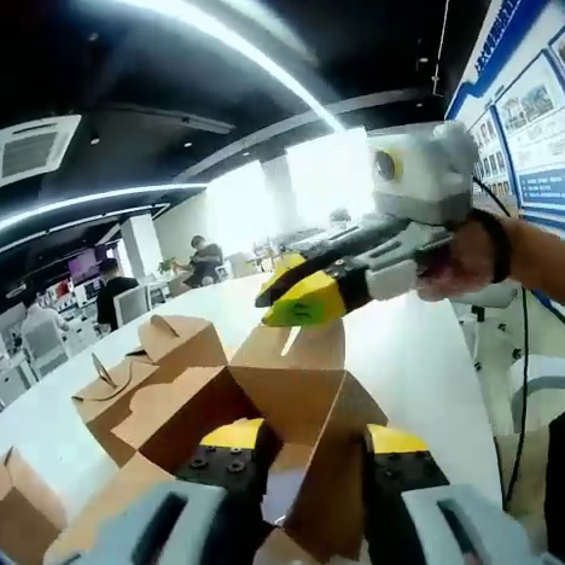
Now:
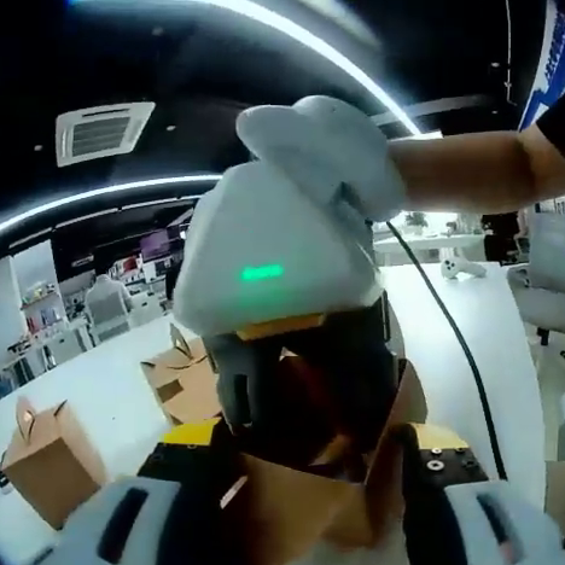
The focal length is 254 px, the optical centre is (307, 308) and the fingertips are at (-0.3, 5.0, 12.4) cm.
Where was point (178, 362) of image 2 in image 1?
[103, 393]
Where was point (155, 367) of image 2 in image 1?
[83, 401]
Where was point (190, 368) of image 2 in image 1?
[115, 398]
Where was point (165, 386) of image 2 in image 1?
[96, 420]
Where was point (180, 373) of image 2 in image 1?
[107, 404]
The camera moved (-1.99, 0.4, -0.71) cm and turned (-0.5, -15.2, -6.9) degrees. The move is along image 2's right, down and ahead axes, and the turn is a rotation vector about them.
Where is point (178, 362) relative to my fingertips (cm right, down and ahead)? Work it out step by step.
Same point in image 1: (103, 393)
Lens distortion: too large to triangulate
Depth ~ 21.8 cm
Right of the camera ~ -12.5 cm
Down from the camera ~ 5.2 cm
From the fingertips = (right, down, depth) - fingertips = (-12.5, 5.2, 21.8) - (-0.3, 5.0, 12.4) = (-12.2, 0.2, 9.4) cm
Between the fingers? no
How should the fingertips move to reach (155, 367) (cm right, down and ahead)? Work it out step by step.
Same point in image 1: (83, 401)
Lens distortion: too large to triangulate
Depth ~ 21.7 cm
Right of the camera ~ -15.4 cm
Down from the camera ~ 5.9 cm
From the fingertips = (right, down, depth) - fingertips = (-15.4, 5.9, 21.7) - (-0.3, 5.0, 12.4) = (-15.1, 0.9, 9.3) cm
Between the fingers? no
